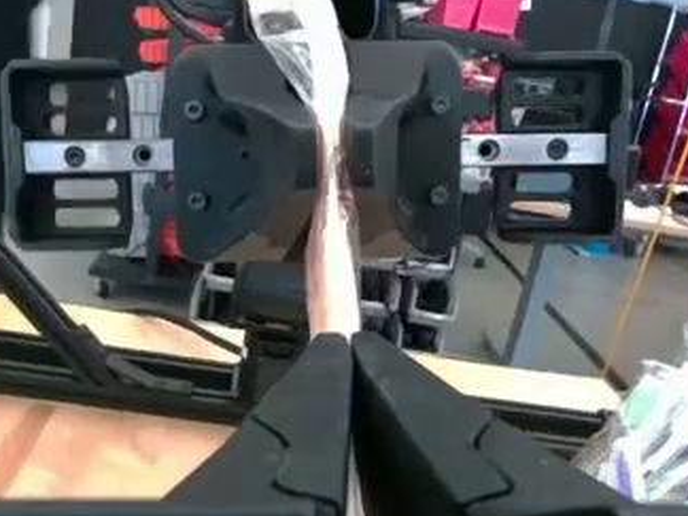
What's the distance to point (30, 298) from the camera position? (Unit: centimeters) Close to 52.8cm.
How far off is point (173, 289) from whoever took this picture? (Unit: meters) 2.597m from the camera.
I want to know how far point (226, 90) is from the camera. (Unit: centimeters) Around 17.0cm.
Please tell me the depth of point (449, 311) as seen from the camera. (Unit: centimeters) Estimated at 233.4cm.
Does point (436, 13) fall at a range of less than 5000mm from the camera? yes
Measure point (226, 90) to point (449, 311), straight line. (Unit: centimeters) About 220.7cm apart.
